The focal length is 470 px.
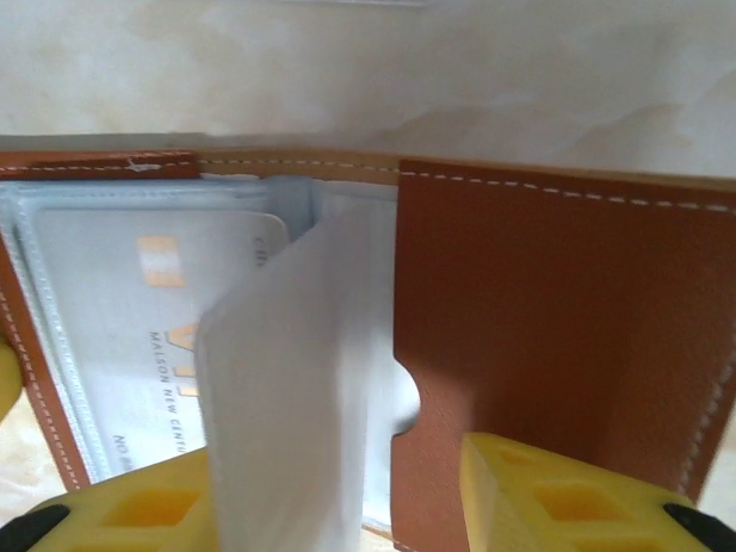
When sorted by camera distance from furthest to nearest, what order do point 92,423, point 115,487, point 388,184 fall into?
1. point 92,423
2. point 388,184
3. point 115,487

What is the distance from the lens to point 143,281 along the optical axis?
95mm

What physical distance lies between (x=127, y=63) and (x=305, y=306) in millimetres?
62

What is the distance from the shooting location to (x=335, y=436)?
0.315ft

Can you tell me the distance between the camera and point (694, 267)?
0.241 feet

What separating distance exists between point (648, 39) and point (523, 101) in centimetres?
2.3

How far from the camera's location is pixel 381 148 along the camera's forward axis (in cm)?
9.6

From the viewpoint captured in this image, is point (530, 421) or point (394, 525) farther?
point (394, 525)

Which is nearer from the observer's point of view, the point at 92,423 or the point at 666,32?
the point at 666,32

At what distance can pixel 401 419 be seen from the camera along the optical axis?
108mm

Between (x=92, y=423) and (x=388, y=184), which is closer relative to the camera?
(x=388, y=184)

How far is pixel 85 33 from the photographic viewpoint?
0.090m

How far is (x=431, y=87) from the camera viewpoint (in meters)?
0.090

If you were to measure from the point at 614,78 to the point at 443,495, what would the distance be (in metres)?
0.095

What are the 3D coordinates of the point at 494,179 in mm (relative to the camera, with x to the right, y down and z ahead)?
(21, -16, 80)

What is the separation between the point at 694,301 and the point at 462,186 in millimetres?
41

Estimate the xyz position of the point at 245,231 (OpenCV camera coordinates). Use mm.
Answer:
(-23, -8, 88)

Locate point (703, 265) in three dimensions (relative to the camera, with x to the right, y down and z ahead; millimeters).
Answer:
(52, -2, 73)

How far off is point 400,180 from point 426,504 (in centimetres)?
7.8

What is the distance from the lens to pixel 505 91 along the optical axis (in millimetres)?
90

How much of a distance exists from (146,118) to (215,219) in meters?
0.029

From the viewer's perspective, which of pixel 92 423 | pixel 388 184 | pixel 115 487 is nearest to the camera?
pixel 115 487

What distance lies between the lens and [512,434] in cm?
9.5
